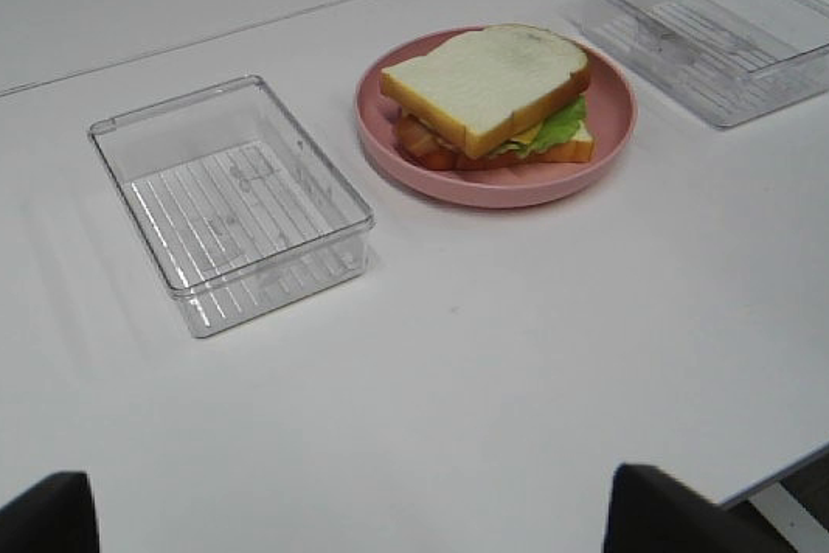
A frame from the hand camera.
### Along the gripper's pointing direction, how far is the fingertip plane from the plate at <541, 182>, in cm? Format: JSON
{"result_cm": 41.0}

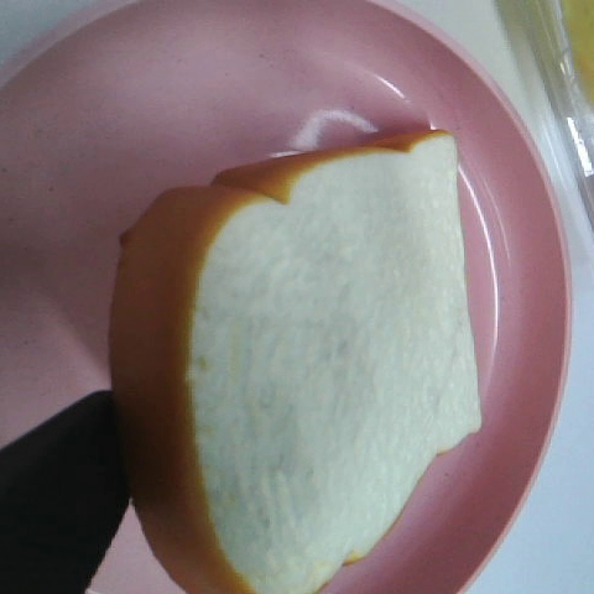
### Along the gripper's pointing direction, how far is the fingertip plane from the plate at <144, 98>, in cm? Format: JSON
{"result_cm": 7.1}

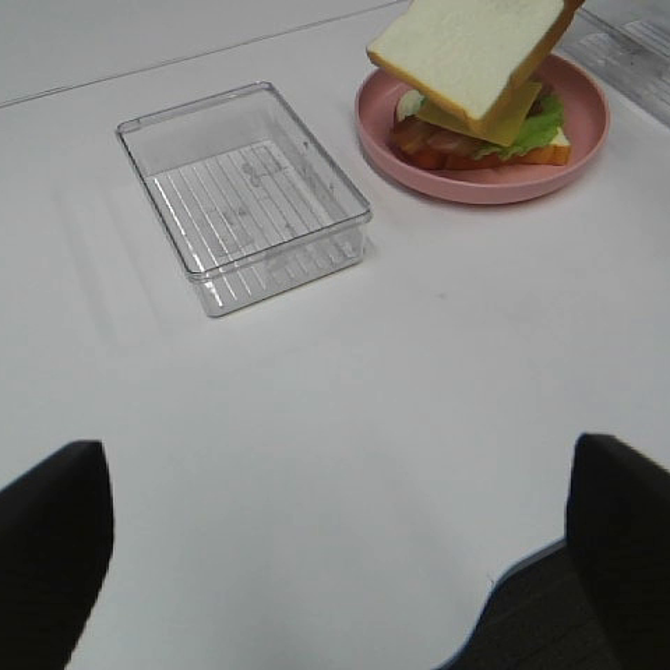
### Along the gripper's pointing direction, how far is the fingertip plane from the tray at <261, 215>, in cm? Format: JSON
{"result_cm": 42.8}

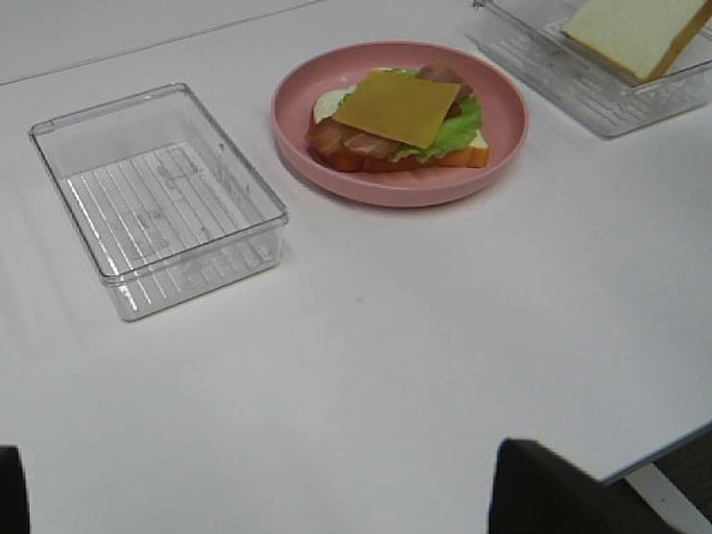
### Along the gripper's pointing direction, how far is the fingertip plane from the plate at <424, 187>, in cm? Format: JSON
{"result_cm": 41.2}

